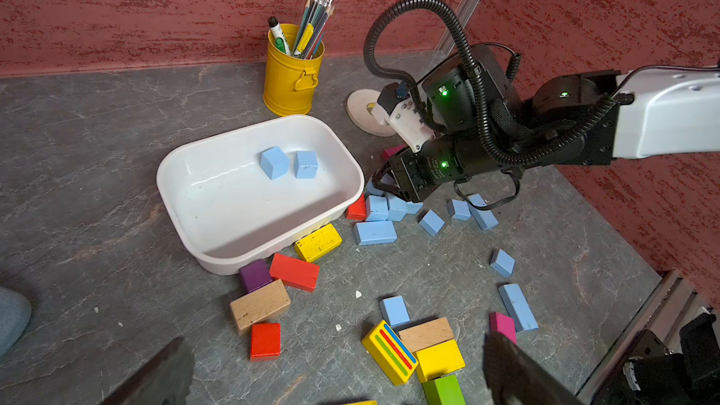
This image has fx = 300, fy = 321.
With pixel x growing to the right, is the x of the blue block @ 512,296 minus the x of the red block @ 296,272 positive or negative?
Positive
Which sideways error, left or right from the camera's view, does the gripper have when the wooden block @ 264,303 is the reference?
Right
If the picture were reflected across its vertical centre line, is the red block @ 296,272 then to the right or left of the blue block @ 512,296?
Right
